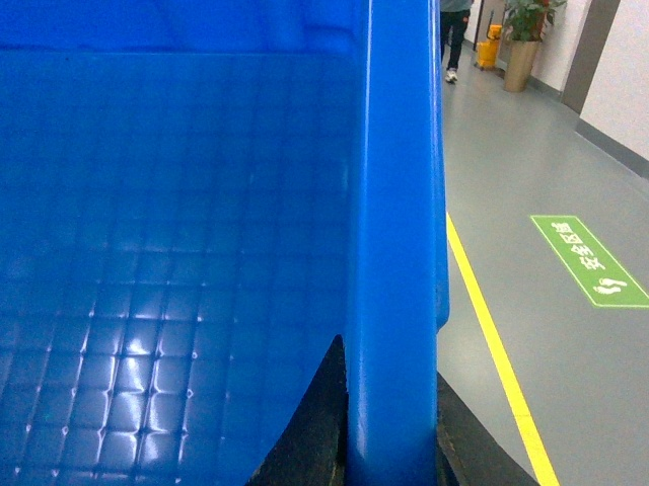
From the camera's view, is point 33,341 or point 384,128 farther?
point 33,341

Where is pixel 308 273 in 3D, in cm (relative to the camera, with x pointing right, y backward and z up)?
(-1.4, -23.8, -1.3)

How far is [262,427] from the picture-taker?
21.5cm

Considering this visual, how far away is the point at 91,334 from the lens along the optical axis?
0.767 feet

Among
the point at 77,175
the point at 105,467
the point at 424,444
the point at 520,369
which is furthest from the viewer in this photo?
the point at 520,369

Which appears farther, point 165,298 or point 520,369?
point 520,369

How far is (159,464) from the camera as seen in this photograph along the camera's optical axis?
210 mm

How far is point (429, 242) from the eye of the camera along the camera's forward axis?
79mm

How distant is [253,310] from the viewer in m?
0.233

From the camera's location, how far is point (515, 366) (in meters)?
1.426

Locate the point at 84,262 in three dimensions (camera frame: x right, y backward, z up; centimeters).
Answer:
(-15.1, -24.6, -0.7)

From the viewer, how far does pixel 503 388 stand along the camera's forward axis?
1.352m

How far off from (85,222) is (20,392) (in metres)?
0.103

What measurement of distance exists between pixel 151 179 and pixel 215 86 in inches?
2.99

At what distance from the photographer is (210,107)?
0.268 meters

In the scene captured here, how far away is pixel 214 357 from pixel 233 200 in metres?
0.095

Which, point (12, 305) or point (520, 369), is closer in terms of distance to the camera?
point (12, 305)

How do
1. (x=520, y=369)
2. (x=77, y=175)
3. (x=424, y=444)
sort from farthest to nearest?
(x=520, y=369)
(x=77, y=175)
(x=424, y=444)

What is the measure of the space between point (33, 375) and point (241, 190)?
0.520 feet

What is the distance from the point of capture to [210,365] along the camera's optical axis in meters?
0.224

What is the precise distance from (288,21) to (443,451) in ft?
0.870

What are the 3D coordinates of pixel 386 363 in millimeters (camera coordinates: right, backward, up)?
(10, -73, -20)

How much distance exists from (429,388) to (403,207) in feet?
0.113
